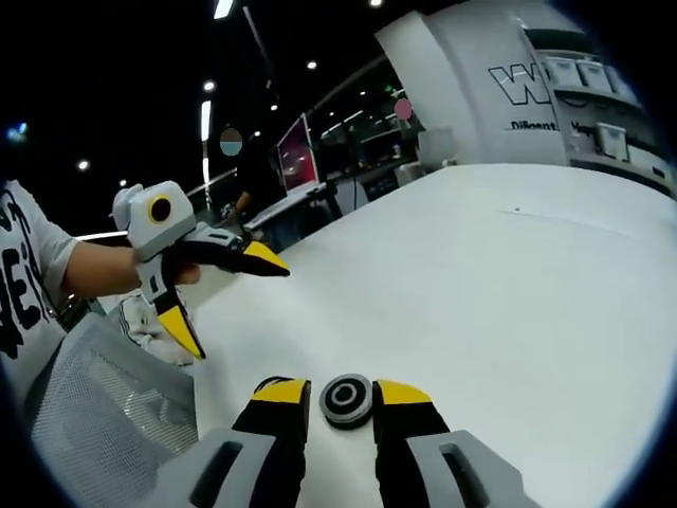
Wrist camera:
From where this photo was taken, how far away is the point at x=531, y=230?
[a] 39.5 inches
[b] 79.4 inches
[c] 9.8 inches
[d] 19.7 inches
c
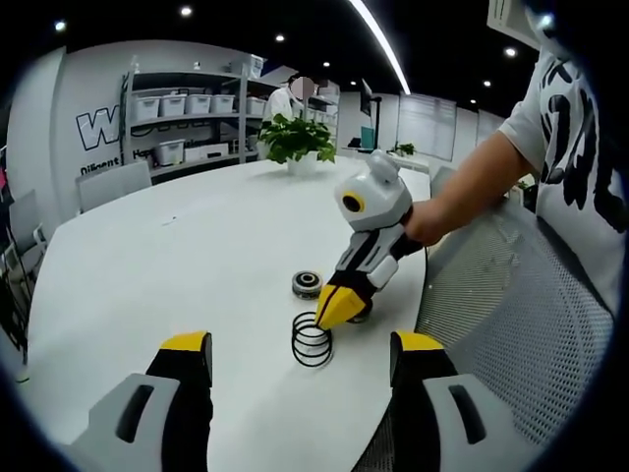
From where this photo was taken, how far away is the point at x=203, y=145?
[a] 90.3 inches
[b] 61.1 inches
a
